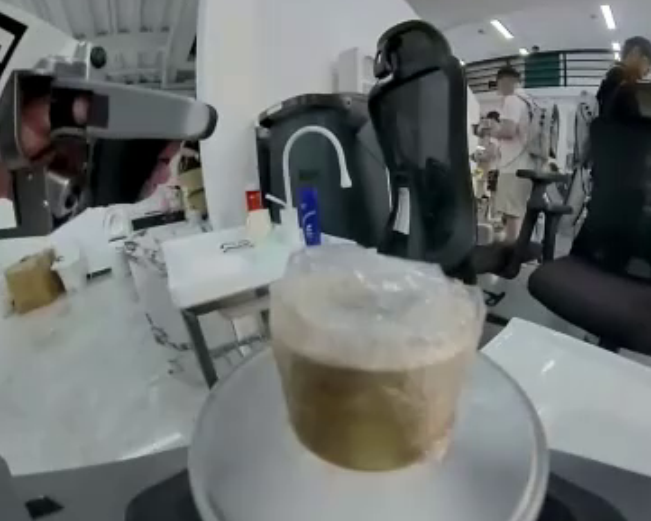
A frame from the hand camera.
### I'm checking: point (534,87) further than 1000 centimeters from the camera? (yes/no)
no

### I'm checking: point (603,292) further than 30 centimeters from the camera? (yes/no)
yes

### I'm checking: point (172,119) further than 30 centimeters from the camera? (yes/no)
no

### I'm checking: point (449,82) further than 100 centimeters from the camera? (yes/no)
no

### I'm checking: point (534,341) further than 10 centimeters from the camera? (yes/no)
yes

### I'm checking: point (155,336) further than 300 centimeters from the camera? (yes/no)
no

